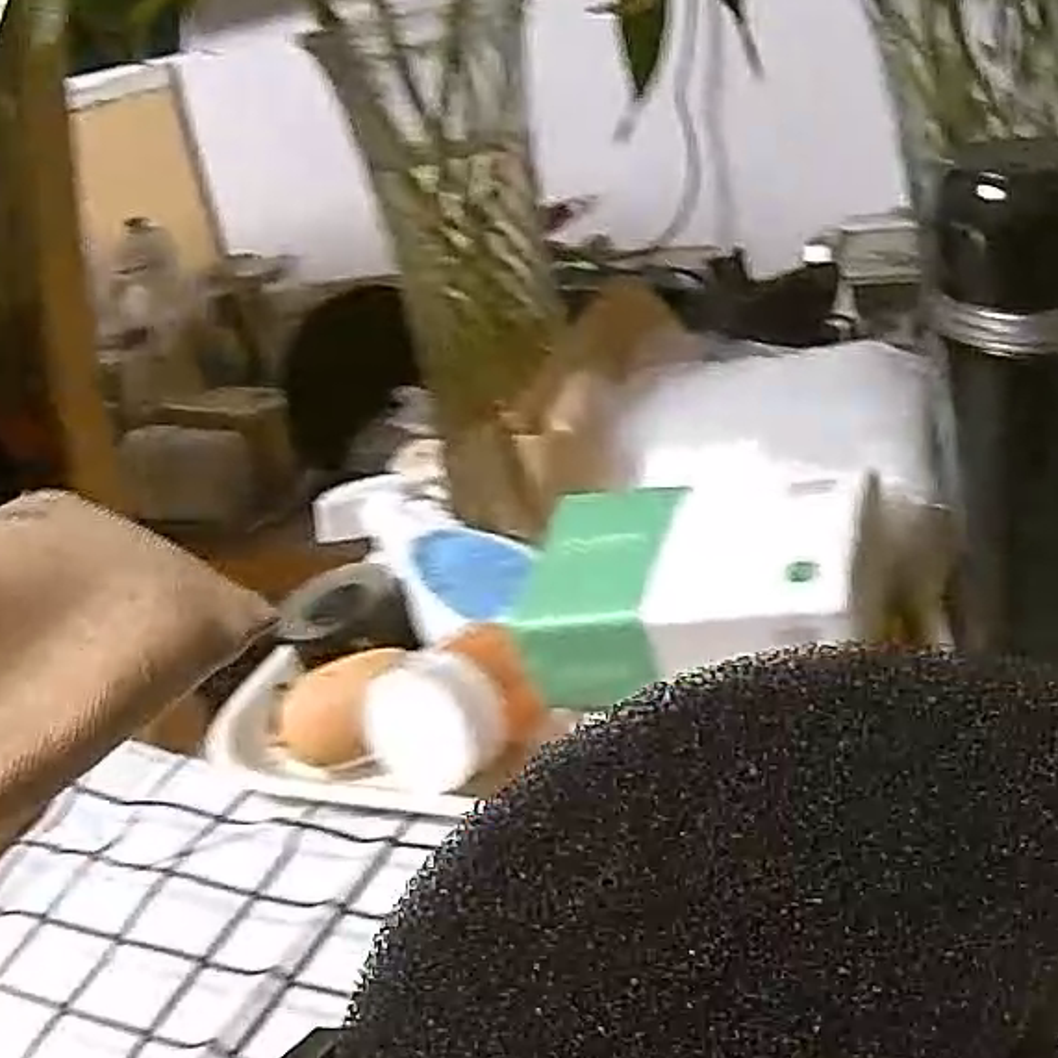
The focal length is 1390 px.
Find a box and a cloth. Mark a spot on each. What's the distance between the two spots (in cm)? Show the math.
Box: at (645, 586), depth: about 50.4 cm
Cloth: at (171, 929), depth: about 51.8 cm
Gap in the image plane: about 22.9 cm
Depth gap = 51.8 - 50.4 = 1.4 cm
Straight-line distance = sqrt(gap in the image plane^2 + depth gap^2) = sqrt(22.9^2 + 1.4^2) = 22.9 cm
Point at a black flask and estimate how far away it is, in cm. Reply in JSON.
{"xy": [1047, 260], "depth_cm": 36.1}
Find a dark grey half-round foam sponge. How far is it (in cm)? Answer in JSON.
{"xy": [697, 1005], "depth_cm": 12.1}
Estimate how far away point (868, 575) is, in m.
0.491
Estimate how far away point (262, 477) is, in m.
1.018
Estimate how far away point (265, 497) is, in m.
1.021
